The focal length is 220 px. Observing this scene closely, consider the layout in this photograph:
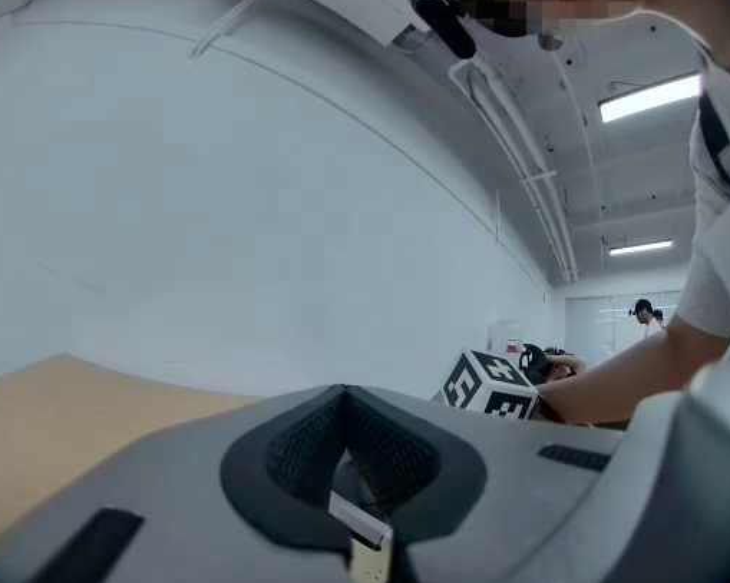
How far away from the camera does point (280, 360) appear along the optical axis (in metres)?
0.769

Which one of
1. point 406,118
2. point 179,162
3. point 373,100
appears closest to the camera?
point 179,162

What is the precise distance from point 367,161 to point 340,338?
93.8 cm

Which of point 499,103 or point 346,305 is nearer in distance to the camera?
point 346,305

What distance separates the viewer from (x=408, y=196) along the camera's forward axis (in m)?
1.241

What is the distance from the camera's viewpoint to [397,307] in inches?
45.24

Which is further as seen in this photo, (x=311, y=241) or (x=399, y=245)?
(x=399, y=245)

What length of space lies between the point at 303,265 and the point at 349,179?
50.5cm

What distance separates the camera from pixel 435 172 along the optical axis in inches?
57.52

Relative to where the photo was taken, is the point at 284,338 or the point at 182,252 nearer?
the point at 182,252

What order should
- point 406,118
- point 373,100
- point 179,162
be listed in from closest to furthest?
1. point 179,162
2. point 373,100
3. point 406,118

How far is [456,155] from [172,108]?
6.945 ft

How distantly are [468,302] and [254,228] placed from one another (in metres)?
1.544

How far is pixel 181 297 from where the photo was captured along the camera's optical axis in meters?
0.570

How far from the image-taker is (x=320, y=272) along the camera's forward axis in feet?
2.905

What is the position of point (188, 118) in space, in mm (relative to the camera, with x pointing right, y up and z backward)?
(-678, 676, -536)

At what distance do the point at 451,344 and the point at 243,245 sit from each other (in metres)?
1.395

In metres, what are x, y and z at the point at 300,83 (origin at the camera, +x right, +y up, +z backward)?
(-0.317, 1.087, -0.819)

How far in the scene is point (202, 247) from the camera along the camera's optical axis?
61.3 cm

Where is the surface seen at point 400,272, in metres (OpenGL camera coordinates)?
(0.196, 0.101, -1.171)

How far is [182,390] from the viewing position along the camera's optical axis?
1.728 ft

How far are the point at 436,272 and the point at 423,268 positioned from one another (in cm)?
13.3

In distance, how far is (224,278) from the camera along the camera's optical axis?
658 mm
